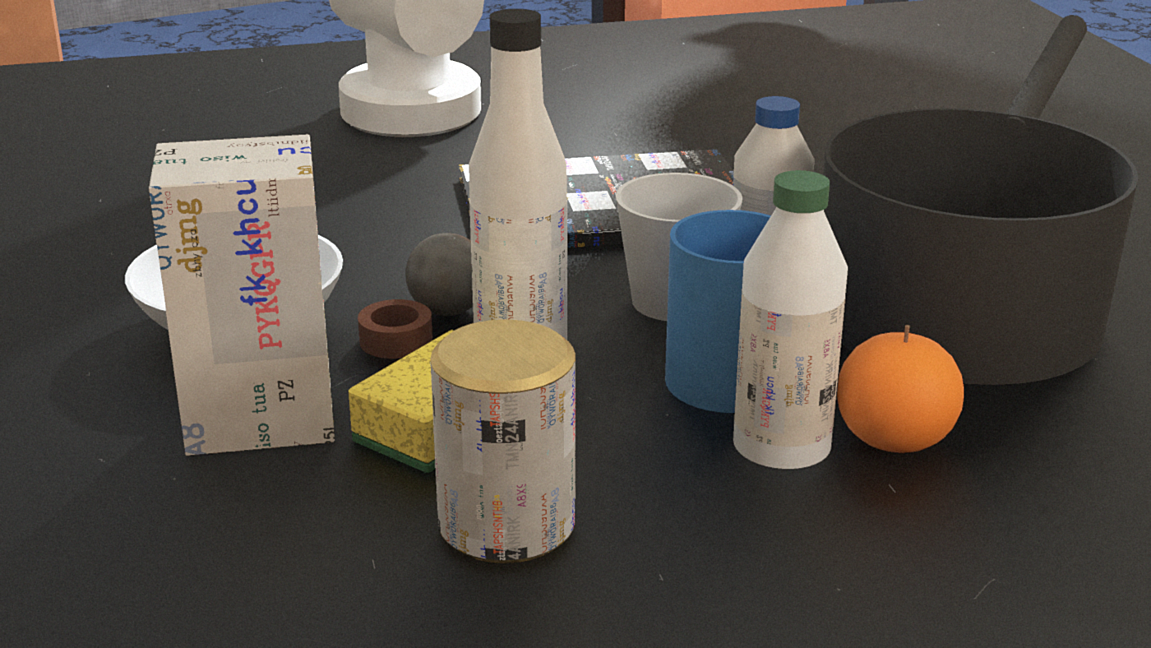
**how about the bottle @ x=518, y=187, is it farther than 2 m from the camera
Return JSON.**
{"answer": false}

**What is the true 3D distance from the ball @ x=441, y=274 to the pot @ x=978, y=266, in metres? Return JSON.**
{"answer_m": 0.346}

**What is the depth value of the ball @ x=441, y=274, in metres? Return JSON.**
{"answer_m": 1.014}

